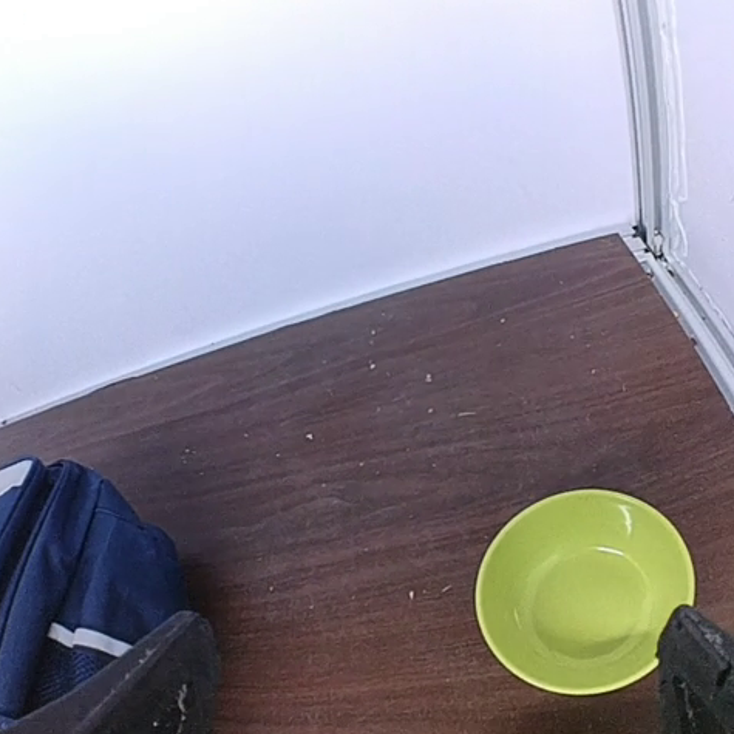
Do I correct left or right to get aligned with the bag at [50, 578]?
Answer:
Left
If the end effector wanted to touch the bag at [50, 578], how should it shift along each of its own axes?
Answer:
Left by 232 mm, down by 129 mm and forward by 109 mm
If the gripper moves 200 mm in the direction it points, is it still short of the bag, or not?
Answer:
No
